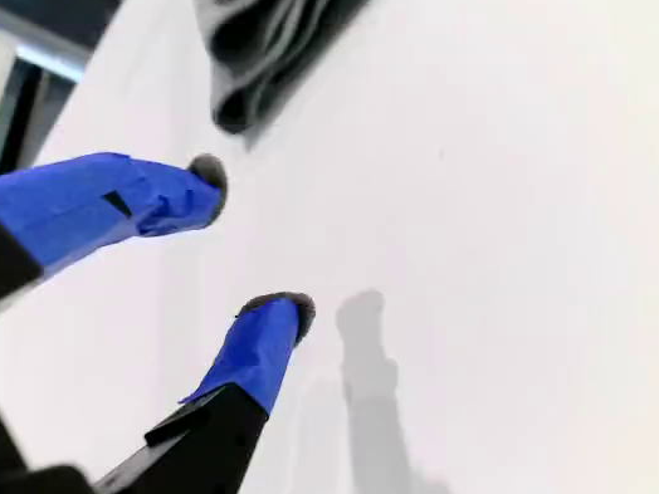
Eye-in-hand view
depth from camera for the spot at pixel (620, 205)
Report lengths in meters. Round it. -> It's 0.11 meters away.
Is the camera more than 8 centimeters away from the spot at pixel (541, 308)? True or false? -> True
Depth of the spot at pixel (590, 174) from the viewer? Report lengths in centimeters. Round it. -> Around 11 centimeters.
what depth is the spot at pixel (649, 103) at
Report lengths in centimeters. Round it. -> About 11 centimeters.
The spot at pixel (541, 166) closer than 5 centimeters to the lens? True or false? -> False
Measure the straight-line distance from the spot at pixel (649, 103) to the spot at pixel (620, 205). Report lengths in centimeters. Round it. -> approx 2 centimeters
